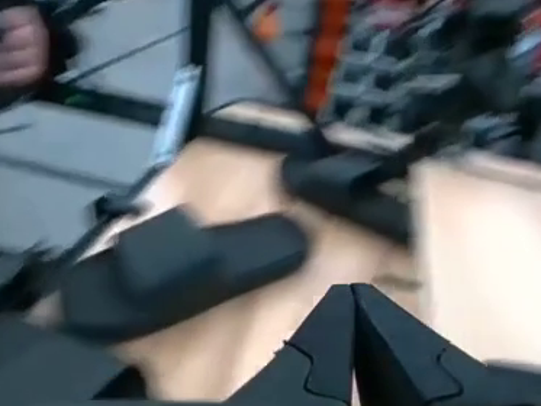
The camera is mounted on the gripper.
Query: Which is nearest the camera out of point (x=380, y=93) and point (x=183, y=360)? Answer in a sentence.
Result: Point (x=183, y=360) sits closer.
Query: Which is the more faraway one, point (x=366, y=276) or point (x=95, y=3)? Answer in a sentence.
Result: The more distant is point (x=95, y=3).
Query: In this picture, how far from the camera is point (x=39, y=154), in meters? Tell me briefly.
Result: 2.230 m.
